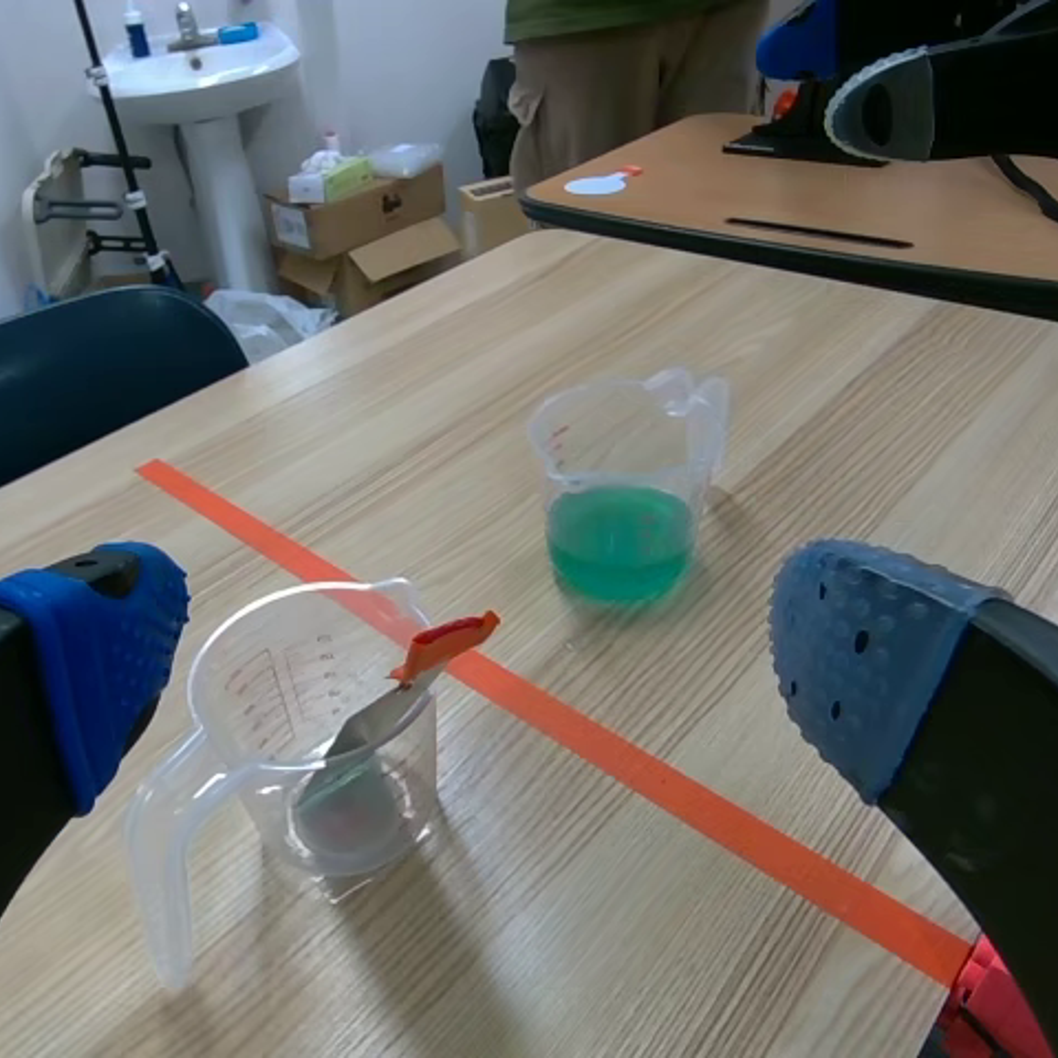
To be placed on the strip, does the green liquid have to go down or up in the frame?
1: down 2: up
1
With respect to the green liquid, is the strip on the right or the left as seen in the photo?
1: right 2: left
1
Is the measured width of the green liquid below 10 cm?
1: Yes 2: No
1
